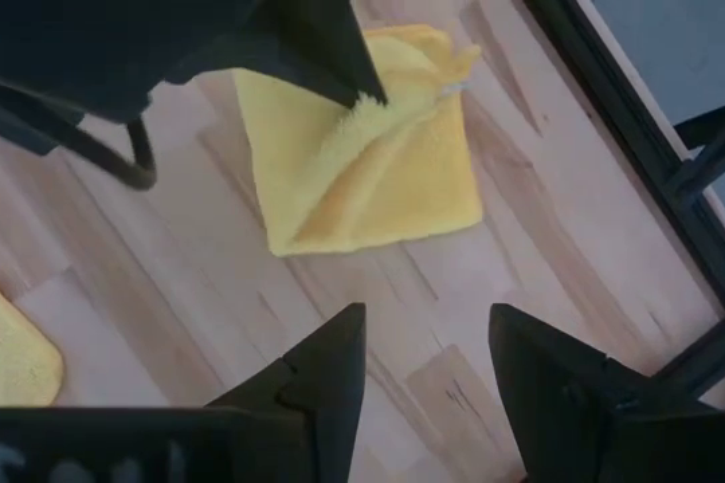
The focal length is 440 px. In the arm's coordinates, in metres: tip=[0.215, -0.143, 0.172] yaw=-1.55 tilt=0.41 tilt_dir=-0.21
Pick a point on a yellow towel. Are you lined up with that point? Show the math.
Yellow towel: at (7, 357)
Where the gripper would land: (375, 283)
Error right in the image: about -0.231 m
Error up in the image: about -0.045 m
Image right, in the arm's axes = (cos(yaw), sin(yaw)) = (cos(-1.55), sin(-1.55)) = (0.021, -1.000)
Image up, in the arm's axes = (-sin(yaw), cos(yaw)) = (1.000, 0.021)
Move = error right * image right + error up * image up = -0.231 * (0.021, -1.000) + (-0.045) * (1.000, 0.021) = (-0.050, 0.230) m
Target = tip + move = (0.215, -0.143) + (-0.050, 0.230) = (0.165, 0.087) m
Distance to move = sqrt((-0.050)^2 + 0.230^2) = 0.235 m
Lined up (within 0.02 m)? 0.235 >= 0.02, so no
